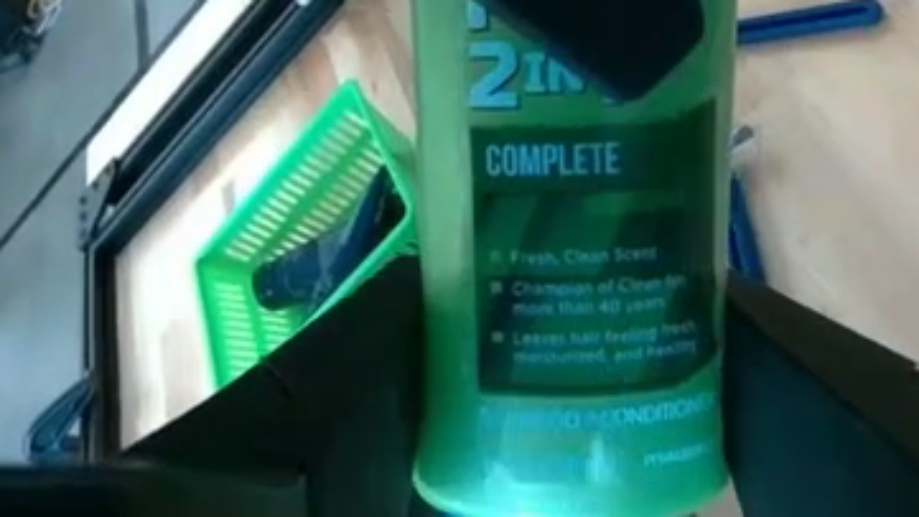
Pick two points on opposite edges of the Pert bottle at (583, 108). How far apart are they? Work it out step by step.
Real size ≈ 3.4 cm
Endpoints: (417, 104), (728, 112)
Size in pixels = √((728 - 417)² + (112 - 104)²) = 311 px
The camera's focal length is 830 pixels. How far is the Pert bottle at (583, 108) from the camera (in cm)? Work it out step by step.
Depth = focal length × real size / size in pixels = 830 × 3.4 / 311 = 9.1 cm
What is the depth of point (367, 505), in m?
0.075
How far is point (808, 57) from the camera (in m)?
0.336
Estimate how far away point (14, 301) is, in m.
3.009
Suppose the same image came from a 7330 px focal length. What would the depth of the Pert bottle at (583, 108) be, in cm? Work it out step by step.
Depth = focal length × real size / size in pixels = 7330 × 3.4 / 311 = 80.1 cm
